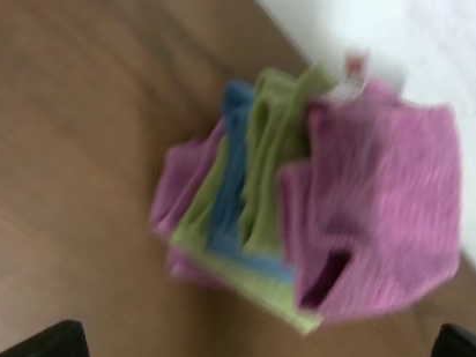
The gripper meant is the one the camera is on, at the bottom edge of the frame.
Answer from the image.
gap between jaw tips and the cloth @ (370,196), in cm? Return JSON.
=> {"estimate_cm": 13.3}
